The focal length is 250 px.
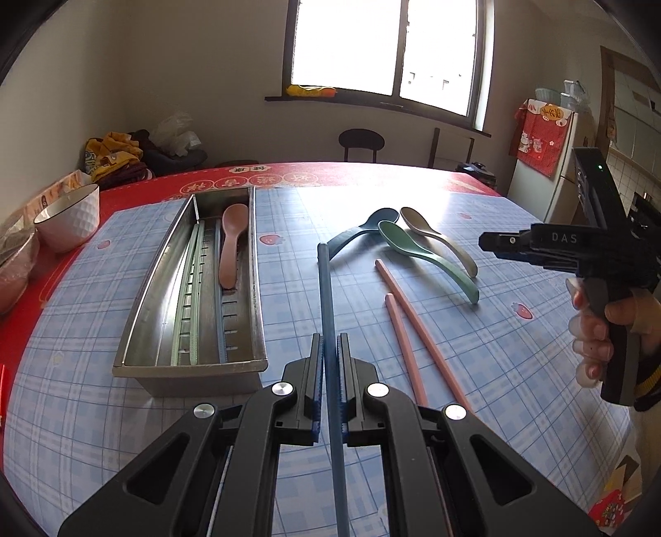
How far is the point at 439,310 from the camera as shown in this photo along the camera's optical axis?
21.9 cm

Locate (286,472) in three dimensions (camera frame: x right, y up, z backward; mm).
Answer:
(-23, -109, -108)

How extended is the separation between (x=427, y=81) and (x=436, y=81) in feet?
0.255

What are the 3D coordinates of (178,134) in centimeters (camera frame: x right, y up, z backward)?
(-64.0, 60.0, -82.4)

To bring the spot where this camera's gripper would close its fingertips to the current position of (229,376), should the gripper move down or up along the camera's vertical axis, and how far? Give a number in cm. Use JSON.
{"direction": "down", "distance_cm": 2.2}

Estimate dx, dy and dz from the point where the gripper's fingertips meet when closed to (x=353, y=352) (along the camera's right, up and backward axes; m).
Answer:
(0.018, -0.022, -0.049)

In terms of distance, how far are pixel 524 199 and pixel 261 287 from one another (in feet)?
6.623

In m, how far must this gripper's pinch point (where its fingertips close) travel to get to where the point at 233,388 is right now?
0.067

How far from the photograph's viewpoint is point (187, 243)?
10.82 inches

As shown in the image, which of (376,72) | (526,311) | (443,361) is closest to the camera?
(443,361)

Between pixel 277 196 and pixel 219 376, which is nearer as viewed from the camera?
pixel 219 376

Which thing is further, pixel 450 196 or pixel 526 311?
pixel 450 196

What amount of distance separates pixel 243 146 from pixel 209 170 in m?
0.720

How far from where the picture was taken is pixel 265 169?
545 mm

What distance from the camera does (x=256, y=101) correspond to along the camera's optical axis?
100.9 cm

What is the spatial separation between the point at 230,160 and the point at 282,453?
1.331 metres

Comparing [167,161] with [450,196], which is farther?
[167,161]

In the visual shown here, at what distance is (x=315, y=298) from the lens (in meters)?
0.222

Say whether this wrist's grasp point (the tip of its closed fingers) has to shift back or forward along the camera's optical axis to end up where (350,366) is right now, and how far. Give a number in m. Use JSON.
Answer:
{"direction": "back", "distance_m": 0.038}

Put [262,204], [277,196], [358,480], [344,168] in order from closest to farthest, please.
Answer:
[358,480], [262,204], [277,196], [344,168]

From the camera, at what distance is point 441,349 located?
0.183m

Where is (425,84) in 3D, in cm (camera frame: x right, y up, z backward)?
(64.5, 126.1, -125.1)

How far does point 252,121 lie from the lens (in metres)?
1.067

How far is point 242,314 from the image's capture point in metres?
0.198

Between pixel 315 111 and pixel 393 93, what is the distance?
1.863 ft

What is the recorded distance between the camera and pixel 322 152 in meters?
1.263

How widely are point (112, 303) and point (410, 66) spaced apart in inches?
71.67
